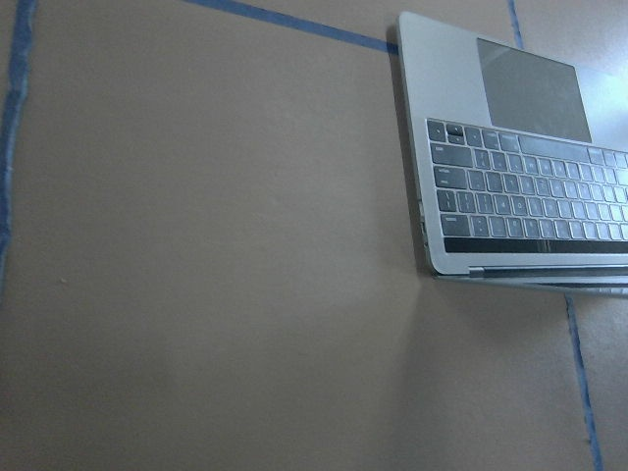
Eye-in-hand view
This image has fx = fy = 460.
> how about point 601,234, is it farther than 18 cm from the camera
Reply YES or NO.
YES
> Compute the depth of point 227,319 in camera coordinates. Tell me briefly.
The depth is 25.4 cm.
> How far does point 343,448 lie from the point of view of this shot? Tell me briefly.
It's roughly 26.7 cm from the lens.
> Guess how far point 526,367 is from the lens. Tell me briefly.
About 34.5 cm from the camera.
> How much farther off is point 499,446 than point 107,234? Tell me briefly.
by 8.0 cm
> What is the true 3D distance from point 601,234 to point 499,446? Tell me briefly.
Best guess: 21.8 cm.
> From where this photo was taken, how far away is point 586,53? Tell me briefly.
About 49.1 cm.
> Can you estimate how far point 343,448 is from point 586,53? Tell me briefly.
roughly 48.0 cm
